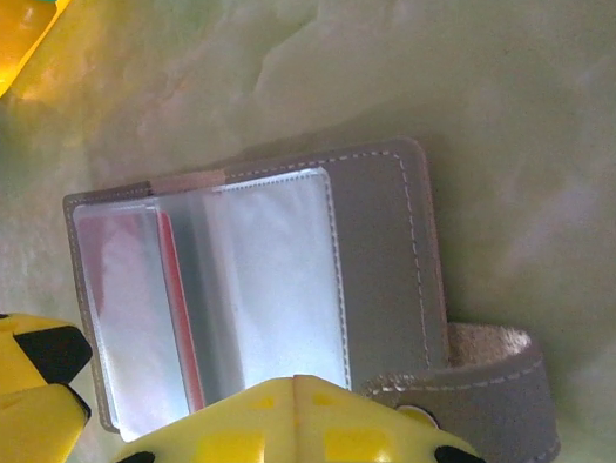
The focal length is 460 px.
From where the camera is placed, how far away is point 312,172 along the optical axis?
0.102 meters

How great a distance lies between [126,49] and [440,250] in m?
0.127

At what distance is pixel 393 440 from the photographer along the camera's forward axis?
6.9 cm

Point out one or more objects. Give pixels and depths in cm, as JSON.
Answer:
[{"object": "strap", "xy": [494, 389], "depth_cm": 8.2}]

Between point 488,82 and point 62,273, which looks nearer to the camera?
point 488,82

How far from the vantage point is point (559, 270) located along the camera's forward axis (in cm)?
8.8

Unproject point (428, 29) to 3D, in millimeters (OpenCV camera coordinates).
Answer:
(25, -41, 93)

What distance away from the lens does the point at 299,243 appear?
4.27 inches

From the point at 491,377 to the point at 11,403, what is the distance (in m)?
0.117

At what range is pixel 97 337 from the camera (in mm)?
179

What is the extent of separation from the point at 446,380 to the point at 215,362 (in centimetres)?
7.8

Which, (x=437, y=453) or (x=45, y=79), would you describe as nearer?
(x=437, y=453)

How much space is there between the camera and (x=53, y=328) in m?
0.166

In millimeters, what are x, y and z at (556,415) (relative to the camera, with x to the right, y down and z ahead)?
(49, 36, 93)

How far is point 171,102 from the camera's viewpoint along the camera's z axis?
0.476 feet

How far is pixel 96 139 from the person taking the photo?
0.577ft

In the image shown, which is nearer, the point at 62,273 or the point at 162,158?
the point at 162,158

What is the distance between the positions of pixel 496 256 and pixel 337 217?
0.109 feet
